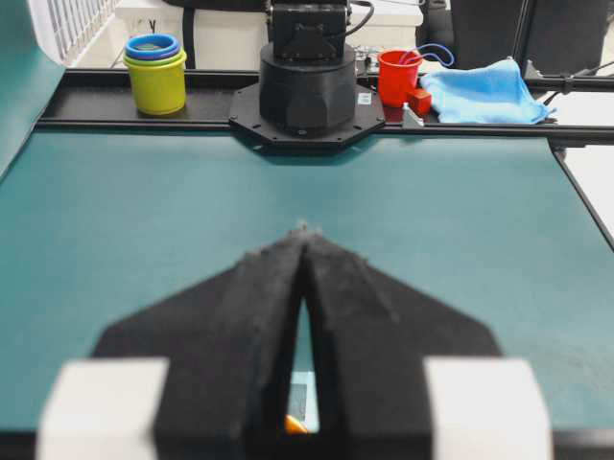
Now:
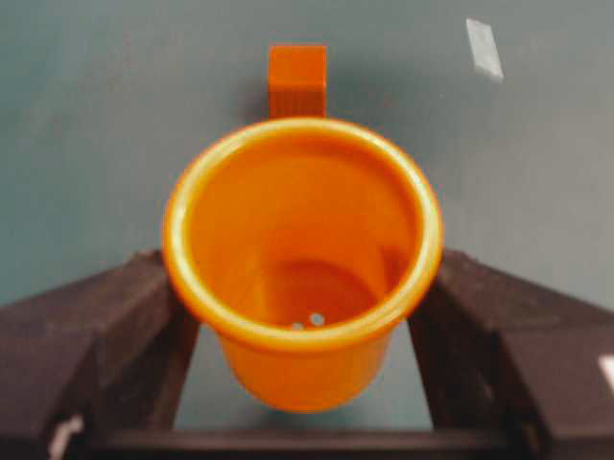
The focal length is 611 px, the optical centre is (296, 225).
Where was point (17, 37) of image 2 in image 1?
[127, 295]
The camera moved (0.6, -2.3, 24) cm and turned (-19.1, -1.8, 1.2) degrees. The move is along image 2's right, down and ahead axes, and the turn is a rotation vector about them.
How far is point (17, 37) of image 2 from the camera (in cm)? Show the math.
Match in image 1: (127, 295)
Lens distortion: small
Corrected for the turn = (127, 295) rotated by (19.1, 1.8, -1.2) degrees = (144, 93)
Disparity in x = 144 - 17 = 127 px
Pixels from centre = 144 - 296 = -152 px
Depth = (focal length * move right - pixels from centre * move ahead) / disparity = (611 * 0.6 - (-152) * 24) / 127 = (366.6 - (-3648)) / 127 = 4014.6 / 127 = 31.6 cm
